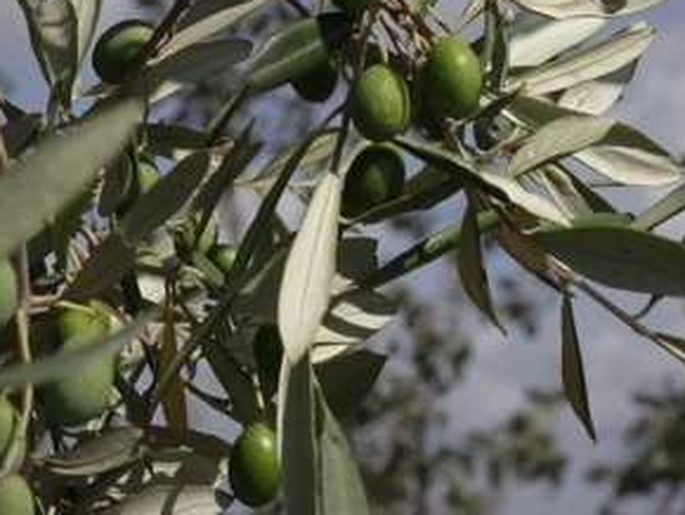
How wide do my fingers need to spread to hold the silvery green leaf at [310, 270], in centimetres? The span of the silvery green leaf at [310, 270] from edge to edge is 1.0 cm.
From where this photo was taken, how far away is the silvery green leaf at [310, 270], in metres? Along the camera's viewing axis, the silvery green leaf at [310, 270] is 0.756 m out.
